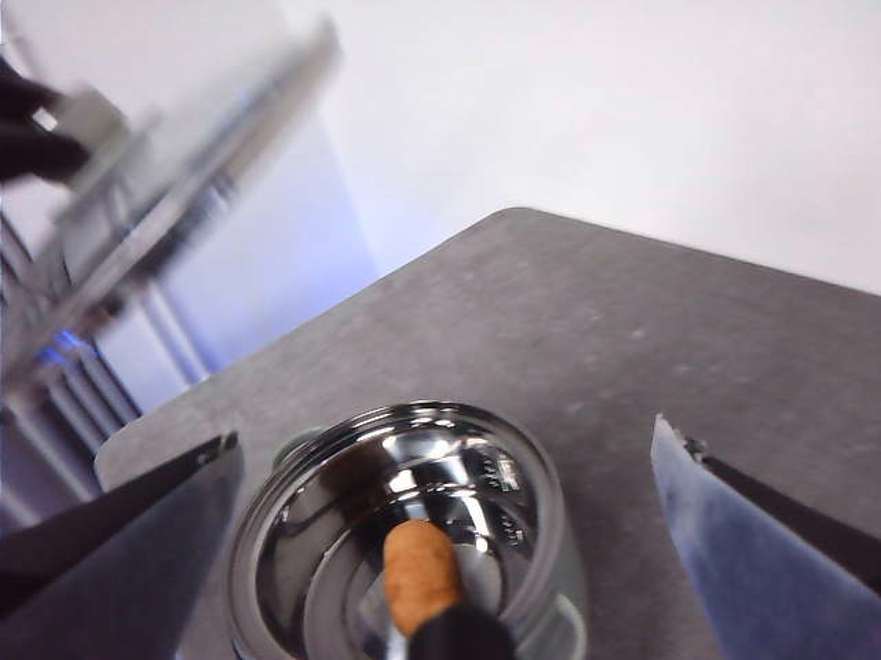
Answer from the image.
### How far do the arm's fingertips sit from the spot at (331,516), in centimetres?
41.7 cm

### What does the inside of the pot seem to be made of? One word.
Metal

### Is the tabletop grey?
Yes, it's grey.

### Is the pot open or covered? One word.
Open

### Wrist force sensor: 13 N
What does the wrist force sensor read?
The wrist force sensor reads 13 N.

